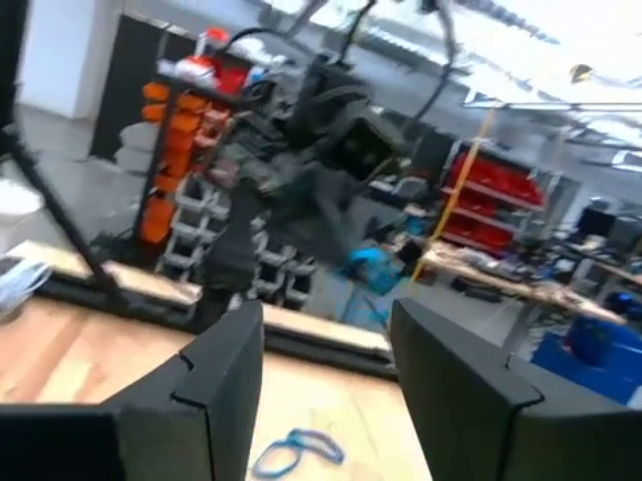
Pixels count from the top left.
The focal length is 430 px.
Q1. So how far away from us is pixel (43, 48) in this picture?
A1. 440 centimetres

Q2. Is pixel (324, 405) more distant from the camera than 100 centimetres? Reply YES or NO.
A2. NO

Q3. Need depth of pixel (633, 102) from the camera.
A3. 469 centimetres

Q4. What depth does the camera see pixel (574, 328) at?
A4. 319 centimetres

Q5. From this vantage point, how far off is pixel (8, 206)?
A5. 49 centimetres

